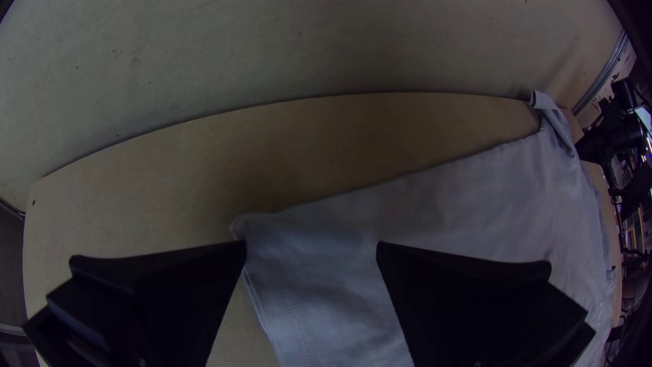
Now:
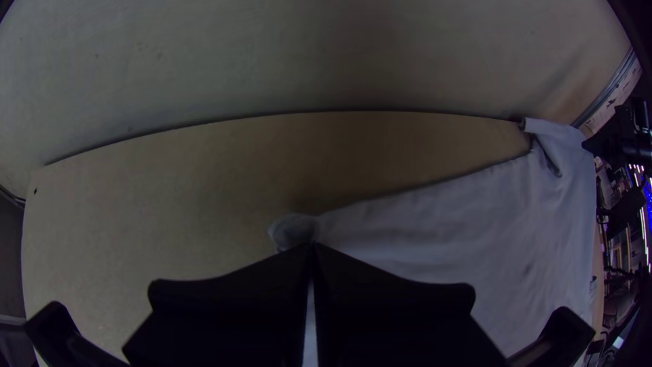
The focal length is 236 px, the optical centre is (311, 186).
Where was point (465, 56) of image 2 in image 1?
[456, 27]
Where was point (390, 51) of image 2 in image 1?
[370, 28]
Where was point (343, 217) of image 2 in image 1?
[329, 208]
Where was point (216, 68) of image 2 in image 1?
[190, 65]
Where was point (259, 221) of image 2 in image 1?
[236, 218]
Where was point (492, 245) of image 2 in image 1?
[506, 232]
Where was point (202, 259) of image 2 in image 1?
hidden
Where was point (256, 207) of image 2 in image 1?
[234, 203]
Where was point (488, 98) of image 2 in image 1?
[489, 74]
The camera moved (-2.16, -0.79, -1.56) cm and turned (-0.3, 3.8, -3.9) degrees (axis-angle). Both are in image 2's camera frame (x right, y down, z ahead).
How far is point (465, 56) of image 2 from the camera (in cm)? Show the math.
Same point in image 1: (456, 27)
Lens distortion: too large to triangulate
Depth by eye ~ 17.5 cm
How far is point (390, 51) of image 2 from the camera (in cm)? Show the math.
Same point in image 1: (370, 28)
Lens distortion: too large to triangulate
Depth by eye ~ 16.8 cm
